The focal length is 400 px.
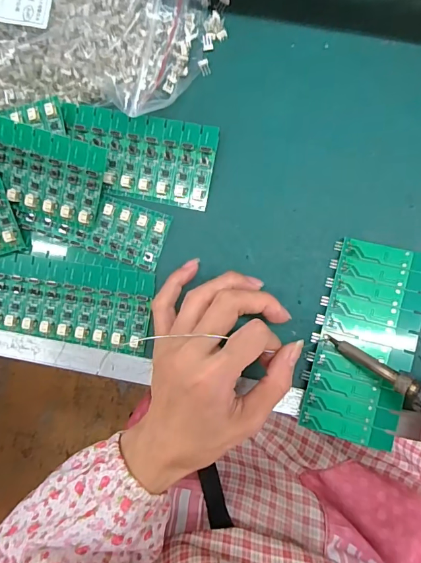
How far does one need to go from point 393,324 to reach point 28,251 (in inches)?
10.92

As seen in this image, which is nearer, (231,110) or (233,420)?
(233,420)

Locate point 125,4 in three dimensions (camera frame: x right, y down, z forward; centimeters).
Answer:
(-6.6, -21.5, 31.6)

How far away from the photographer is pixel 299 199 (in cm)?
30.6

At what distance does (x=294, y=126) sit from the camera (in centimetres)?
31.2

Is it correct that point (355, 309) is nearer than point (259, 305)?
No

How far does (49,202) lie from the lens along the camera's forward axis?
0.301 metres

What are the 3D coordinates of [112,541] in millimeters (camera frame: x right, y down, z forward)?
(-62, 165, 246)

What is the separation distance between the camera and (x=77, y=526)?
0.794 feet

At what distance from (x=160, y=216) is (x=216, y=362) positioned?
131mm

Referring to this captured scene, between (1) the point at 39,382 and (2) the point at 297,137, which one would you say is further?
(1) the point at 39,382

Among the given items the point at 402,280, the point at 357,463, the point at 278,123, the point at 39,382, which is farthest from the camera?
the point at 39,382

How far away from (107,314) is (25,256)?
8.1 cm

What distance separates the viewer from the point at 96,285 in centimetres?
30.3

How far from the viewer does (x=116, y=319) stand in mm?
300

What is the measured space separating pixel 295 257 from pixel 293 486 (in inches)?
9.11

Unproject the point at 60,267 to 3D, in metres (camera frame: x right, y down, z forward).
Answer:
(-0.117, -0.011, 0.307)

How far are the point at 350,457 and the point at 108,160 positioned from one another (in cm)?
37.2

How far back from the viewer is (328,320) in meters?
0.289

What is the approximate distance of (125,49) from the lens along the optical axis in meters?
0.316

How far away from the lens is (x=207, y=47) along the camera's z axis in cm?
31.7

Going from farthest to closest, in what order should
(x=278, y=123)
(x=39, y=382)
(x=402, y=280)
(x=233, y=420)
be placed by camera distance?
1. (x=39, y=382)
2. (x=278, y=123)
3. (x=402, y=280)
4. (x=233, y=420)

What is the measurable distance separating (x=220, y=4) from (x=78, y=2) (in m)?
0.109
